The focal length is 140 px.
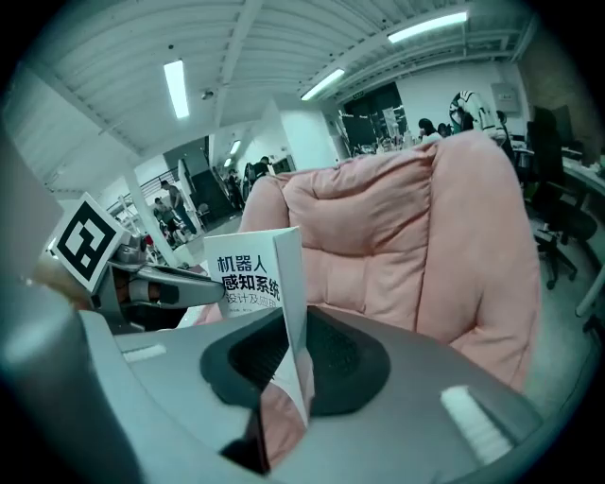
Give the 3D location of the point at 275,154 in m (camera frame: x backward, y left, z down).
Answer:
(-3.372, 0.626, -2.185)

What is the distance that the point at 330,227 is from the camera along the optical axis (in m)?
0.32

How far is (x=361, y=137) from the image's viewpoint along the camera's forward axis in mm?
1308

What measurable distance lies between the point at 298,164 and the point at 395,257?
3.37 m

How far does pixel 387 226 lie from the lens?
251 mm

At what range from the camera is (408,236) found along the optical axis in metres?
0.23

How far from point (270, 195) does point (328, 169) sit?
0.613ft

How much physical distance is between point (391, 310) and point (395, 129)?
215.0cm

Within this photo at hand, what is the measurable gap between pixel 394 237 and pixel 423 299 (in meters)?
0.13

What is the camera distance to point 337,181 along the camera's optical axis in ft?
0.95

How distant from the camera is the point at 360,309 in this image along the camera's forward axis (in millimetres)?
297

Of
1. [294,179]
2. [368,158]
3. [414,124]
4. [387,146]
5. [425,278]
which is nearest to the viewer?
[425,278]

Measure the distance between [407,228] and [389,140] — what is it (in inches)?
79.33

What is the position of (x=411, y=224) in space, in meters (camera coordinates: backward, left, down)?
(-0.230, -0.211, -0.027)

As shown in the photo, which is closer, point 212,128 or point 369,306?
point 369,306

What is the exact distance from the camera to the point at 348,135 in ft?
3.99

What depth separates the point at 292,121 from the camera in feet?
9.15

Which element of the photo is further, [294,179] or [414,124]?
[414,124]

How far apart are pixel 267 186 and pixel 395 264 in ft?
1.32

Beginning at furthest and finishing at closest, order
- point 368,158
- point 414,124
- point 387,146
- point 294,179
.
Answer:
point 414,124
point 387,146
point 294,179
point 368,158

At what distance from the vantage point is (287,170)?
331.6 centimetres

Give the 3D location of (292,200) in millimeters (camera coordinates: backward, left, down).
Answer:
(-378, 20, -103)

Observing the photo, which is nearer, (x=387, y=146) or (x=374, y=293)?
(x=374, y=293)
